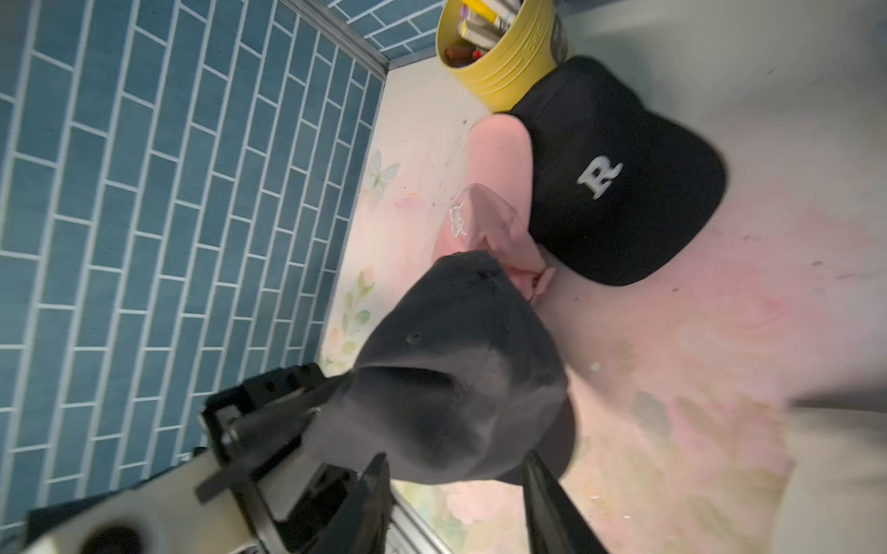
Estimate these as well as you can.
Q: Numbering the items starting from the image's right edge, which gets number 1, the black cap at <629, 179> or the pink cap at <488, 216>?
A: the black cap
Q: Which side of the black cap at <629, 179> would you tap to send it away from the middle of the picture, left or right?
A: left
